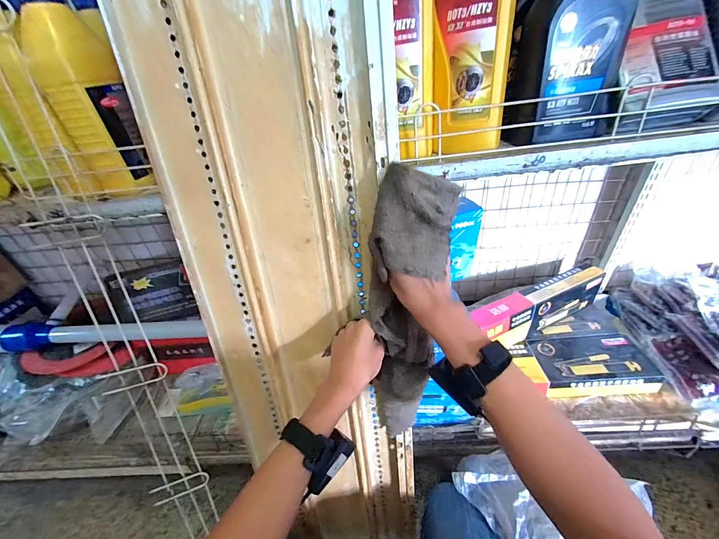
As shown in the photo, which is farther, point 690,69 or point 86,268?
point 86,268

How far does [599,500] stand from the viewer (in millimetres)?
244

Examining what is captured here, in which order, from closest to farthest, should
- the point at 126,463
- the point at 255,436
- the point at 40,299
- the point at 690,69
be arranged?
1. the point at 690,69
2. the point at 255,436
3. the point at 126,463
4. the point at 40,299

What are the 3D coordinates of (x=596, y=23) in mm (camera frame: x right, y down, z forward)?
(267, -278, 342)

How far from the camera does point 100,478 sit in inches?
38.14

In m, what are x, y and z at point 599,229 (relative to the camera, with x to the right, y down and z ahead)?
(0.729, -0.120, 0.919)

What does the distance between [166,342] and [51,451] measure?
16.67 inches

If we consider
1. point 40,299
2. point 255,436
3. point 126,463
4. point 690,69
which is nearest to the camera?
point 690,69

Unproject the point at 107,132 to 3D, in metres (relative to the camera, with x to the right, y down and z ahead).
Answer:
(-0.339, -0.184, 0.407)

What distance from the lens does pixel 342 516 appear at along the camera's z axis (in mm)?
724

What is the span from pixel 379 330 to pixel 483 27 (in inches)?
15.15

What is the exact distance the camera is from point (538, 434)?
29.0cm

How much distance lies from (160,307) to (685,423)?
134.6 cm

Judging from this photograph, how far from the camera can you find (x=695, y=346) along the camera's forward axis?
779 mm

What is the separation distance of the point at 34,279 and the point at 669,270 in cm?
206.5

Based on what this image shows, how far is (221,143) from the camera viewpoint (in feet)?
1.265

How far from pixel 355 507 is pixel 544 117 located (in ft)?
2.888

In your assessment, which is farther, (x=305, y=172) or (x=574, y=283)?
(x=574, y=283)

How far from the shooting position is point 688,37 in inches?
14.69

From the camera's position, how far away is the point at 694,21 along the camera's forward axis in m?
0.375

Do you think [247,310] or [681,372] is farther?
[681,372]

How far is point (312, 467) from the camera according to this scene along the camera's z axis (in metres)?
0.333

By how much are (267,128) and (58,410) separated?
0.930 m
